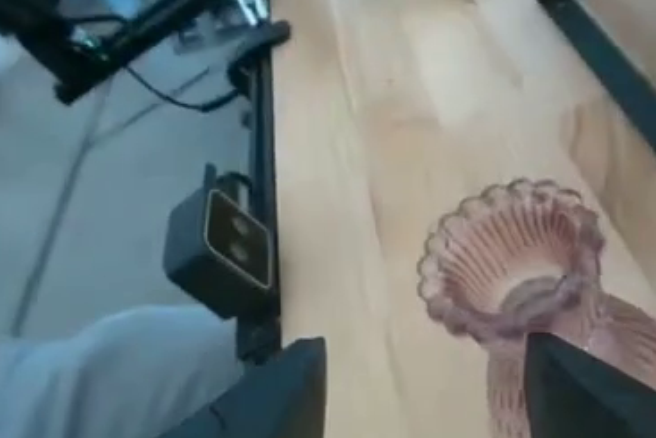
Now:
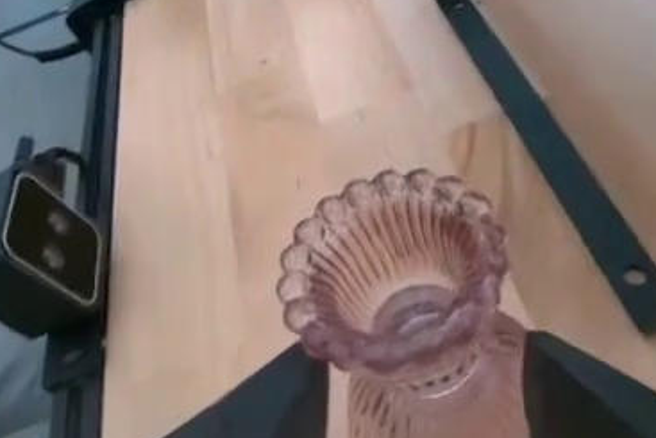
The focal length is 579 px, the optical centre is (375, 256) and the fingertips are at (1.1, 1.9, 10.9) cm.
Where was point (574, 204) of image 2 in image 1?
out of view
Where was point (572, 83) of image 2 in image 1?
out of view
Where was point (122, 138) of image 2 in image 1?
[278, 160]
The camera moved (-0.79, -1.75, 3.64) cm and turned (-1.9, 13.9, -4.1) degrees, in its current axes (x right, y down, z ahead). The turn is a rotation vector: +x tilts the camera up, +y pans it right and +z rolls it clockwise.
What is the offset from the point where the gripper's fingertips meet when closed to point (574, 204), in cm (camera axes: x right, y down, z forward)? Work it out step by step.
Match in image 1: out of view, so can't triangulate
Depth ≈ 20.0 cm
Right of the camera = (x - centre x) * depth / focal length = (574 - 375) * 20.0 / 579 = 6.9 cm
Down from the camera = (y - centre y) * depth / focal length = (204 - 256) * 20.0 / 579 = -1.8 cm
From the fingertips = (right, down, depth) - fingertips = (6.9, -1.8, 20.0) - (1.1, 1.9, 10.9) = (5.8, -3.7, 9.1) cm
If I closed now, would that point be between the fingertips? no
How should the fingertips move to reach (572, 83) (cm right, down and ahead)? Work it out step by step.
Match in image 1: out of view, so can't triangulate
Depth ≈ 23.4 cm
Right of the camera = (x - centre x) * depth / focal length = (572 - 375) * 23.4 / 579 = 8.0 cm
Down from the camera = (y - centre y) * depth / focal length = (83 - 256) * 23.4 / 579 = -7.0 cm
From the fingertips = (right, down, depth) - fingertips = (8.0, -7.0, 23.4) - (1.1, 1.9, 10.9) = (6.9, -8.9, 12.5) cm
If I closed now, would that point be between the fingertips? no
